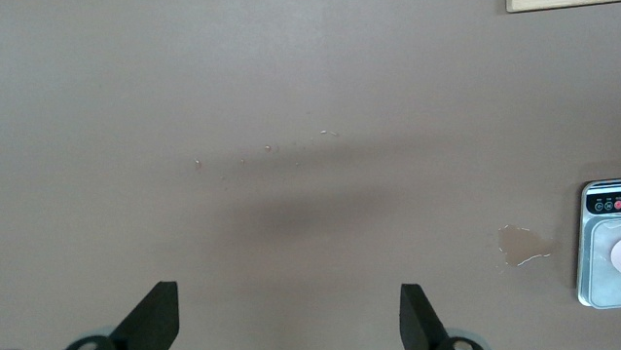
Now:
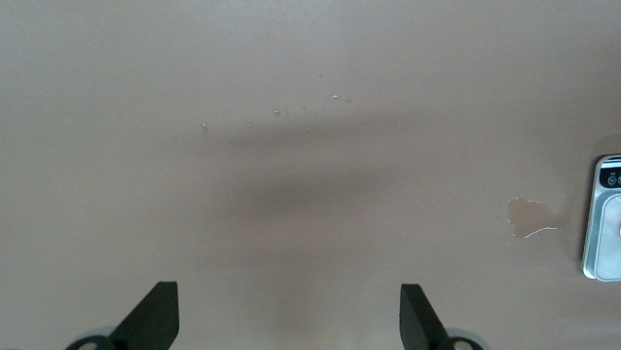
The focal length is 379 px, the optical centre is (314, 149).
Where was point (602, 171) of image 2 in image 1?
[588, 197]
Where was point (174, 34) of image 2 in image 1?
[168, 77]
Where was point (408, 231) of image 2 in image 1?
[400, 262]
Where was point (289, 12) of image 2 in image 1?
[277, 53]
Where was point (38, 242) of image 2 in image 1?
[34, 281]
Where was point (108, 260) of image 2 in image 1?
[103, 298]
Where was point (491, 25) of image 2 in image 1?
[470, 60]
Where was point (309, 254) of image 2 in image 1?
[302, 287]
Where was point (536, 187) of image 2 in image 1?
[525, 215]
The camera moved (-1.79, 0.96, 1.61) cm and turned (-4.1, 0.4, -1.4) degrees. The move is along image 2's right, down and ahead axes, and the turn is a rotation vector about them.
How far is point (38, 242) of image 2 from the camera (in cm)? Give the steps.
Same point in image 1: (34, 281)
Lens distortion: small
Without the rotation = (34, 281) rotated by (4.1, -0.4, 1.4) degrees = (33, 245)
Shift in x = 33 - 38 = -5 px, too small to triangulate
Estimated depth: about 56.6 cm
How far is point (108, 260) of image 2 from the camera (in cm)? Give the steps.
Same point in image 1: (103, 298)
Lens distortion: small
Without the rotation = (103, 298) rotated by (4.1, -0.4, 1.4) degrees = (102, 263)
Shift in x = 102 - 108 = -6 px, too small to triangulate
Estimated depth: about 57.8 cm
